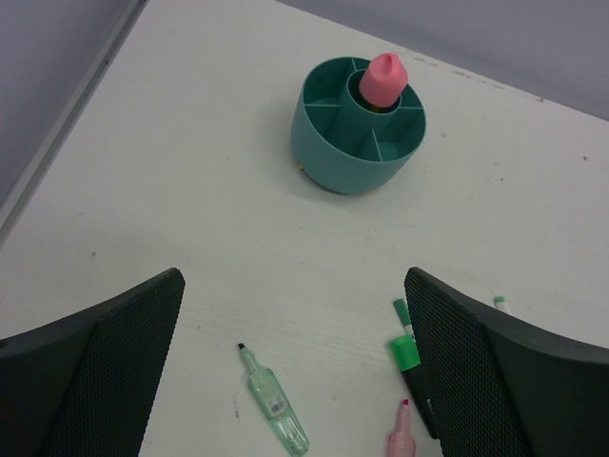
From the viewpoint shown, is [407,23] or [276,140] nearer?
[276,140]

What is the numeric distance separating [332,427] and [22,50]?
0.506 metres

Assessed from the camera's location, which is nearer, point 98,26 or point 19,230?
point 19,230

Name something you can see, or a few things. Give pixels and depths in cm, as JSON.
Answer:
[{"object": "holder", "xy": [343, 157], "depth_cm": 38.9}, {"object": "black-and-green marker", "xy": [408, 357], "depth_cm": 39.6}]

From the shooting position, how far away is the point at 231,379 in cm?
36.2

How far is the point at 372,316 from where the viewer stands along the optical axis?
1.382ft

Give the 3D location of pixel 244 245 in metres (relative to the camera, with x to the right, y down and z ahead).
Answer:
(-0.075, 0.015, 0.418)

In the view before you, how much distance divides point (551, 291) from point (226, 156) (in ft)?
1.516

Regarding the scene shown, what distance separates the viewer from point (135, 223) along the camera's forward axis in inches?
15.72

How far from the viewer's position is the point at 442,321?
0.381 feet

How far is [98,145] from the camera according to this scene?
42.4 centimetres

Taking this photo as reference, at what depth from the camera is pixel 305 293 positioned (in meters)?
0.413

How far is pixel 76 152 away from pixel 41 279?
0.147m

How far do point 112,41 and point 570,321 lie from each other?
2.355ft

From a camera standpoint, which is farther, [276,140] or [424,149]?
[424,149]

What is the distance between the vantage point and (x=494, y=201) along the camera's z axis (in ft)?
1.742

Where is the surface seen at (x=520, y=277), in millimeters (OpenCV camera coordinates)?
(279, 61, 490)

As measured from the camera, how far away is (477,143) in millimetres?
569
